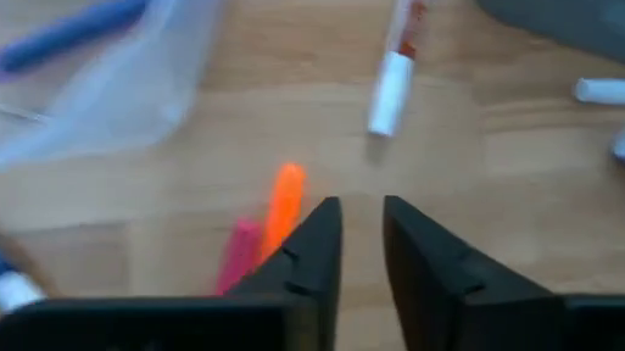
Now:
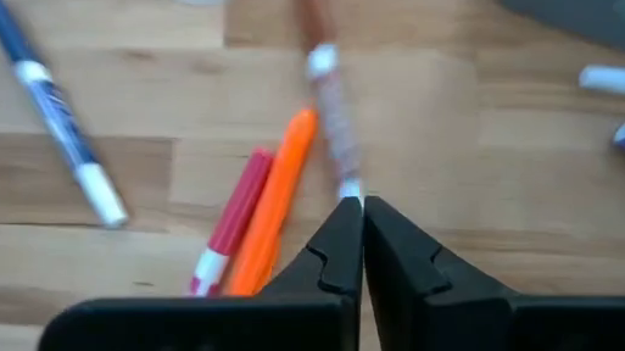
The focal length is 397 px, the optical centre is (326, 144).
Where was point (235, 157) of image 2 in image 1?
[211, 232]
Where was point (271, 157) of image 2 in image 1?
[256, 227]
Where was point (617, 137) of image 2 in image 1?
[616, 151]
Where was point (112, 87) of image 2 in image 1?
[25, 163]
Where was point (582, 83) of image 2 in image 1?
[579, 97]
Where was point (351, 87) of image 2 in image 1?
[337, 127]
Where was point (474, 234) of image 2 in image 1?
hidden
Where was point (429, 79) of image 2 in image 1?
[423, 109]
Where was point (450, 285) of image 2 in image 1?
on the gripper
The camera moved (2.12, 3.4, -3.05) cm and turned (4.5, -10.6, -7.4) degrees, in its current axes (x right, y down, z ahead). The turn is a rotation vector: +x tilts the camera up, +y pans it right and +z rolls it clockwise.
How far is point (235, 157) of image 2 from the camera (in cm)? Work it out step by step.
Same point in image 1: (211, 232)
Lens distortion: small
Corrected for the turn = (211, 232) rotated by (-4.5, 10.6, 7.4) degrees = (274, 251)
Shift in y = 251 − 157 = 94 px
Pixels from centre = 251 − 144 = 107 px
Depth = (focal length × move down − pixels from centre × move ahead) / shift = (397 × 3.4 − 107 × (-3.05)) / 94 = (1349.8 − (-326.35)) / 94 = 1676.15 / 94 = 17.8 cm
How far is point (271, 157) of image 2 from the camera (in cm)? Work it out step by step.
Same point in image 1: (256, 227)
Lens distortion: small
Corrected for the turn = (256, 227) rotated by (-4.5, 10.6, 7.4) degrees = (317, 253)
Shift in y = 253 − 157 = 96 px
Pixels from centre = 253 − 144 = 109 px
Depth = (focal length × move down − pixels from centre × move ahead) / shift = (397 × 3.4 − 109 × (-3.05)) / 96 = (1349.8 − (-332.45)) / 96 = 1682.25 / 96 = 17.5 cm
